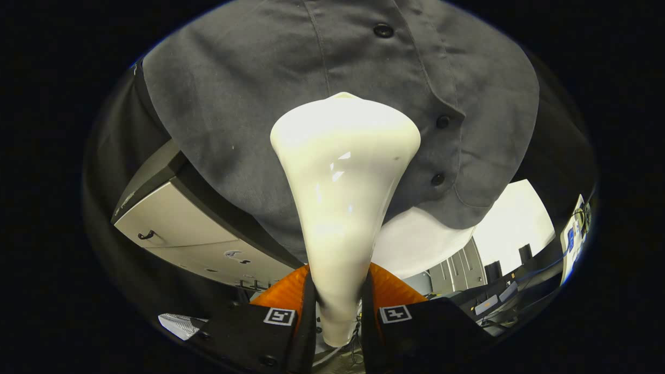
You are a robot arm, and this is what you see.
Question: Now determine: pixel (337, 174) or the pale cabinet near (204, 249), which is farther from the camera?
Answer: the pale cabinet near (204, 249)

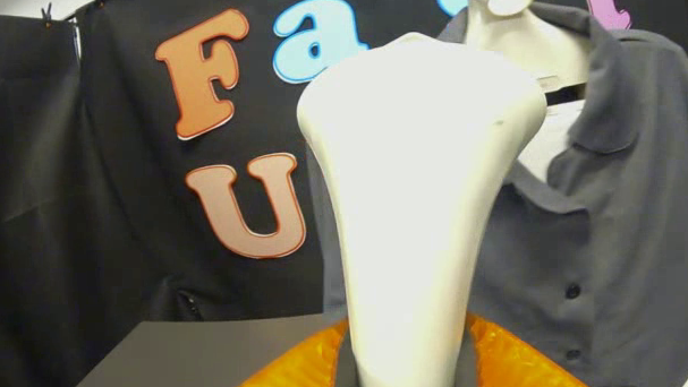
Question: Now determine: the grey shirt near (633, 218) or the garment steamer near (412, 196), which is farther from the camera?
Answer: the grey shirt

